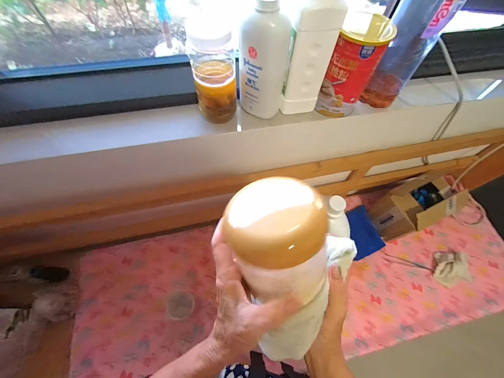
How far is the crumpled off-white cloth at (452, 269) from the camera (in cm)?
75.1
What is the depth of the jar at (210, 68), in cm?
41.9
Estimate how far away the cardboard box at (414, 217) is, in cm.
76.0
